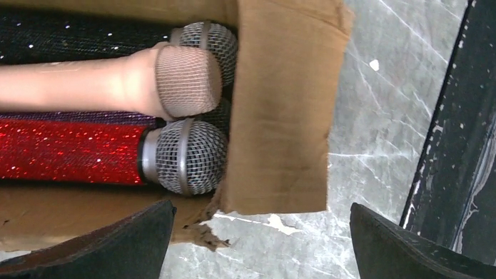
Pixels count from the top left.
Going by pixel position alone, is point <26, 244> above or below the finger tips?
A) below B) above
A
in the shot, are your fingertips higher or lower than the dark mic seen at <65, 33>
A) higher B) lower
B
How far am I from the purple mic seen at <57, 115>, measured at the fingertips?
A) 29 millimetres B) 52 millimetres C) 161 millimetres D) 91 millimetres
C
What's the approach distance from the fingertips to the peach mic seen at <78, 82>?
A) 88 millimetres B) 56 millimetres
A
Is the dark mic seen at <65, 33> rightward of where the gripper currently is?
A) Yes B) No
B
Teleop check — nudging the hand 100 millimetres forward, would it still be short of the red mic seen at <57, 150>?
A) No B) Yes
A
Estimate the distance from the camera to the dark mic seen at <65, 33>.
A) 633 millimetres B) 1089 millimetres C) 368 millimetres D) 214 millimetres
D
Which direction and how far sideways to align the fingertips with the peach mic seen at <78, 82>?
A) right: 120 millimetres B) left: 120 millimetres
B
